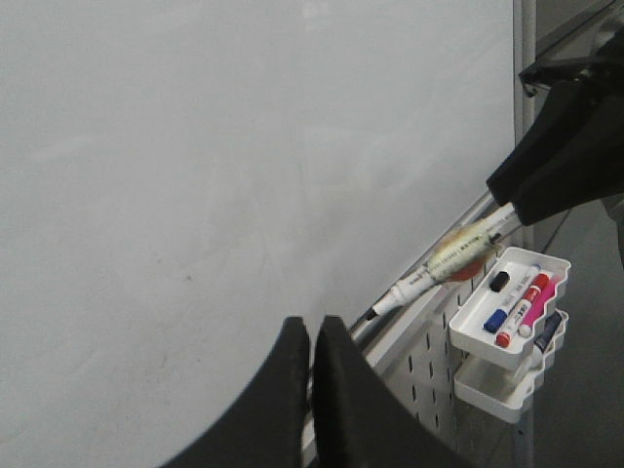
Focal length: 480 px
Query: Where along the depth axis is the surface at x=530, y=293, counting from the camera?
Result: I'd estimate 61.6 cm.
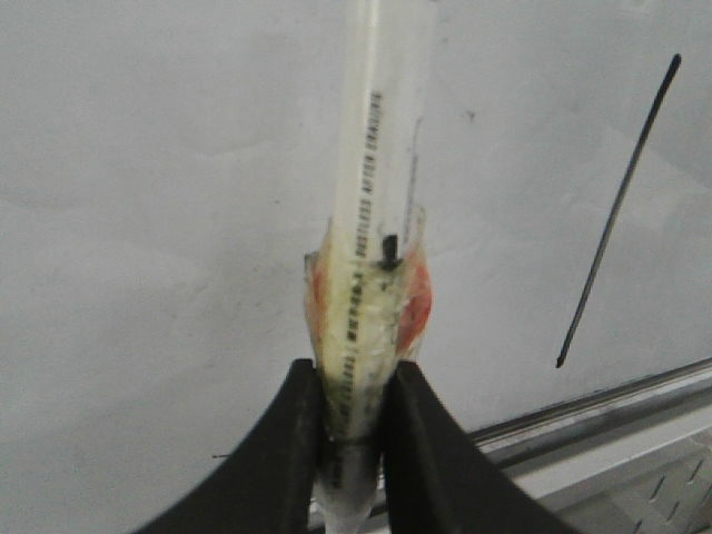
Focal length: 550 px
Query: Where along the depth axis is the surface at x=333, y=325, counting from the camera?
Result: I'd estimate 10.4 cm.
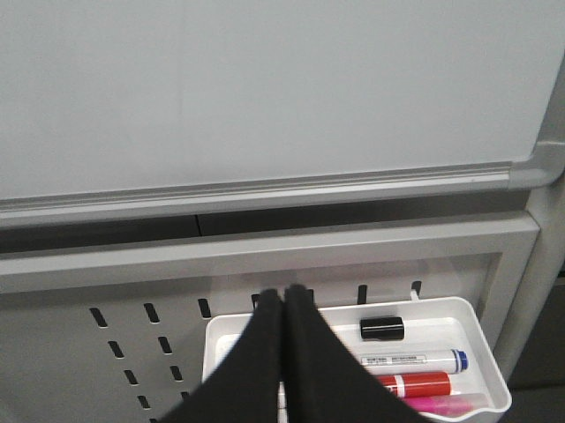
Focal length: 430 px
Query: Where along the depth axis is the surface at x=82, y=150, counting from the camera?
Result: I'd estimate 23.3 cm.
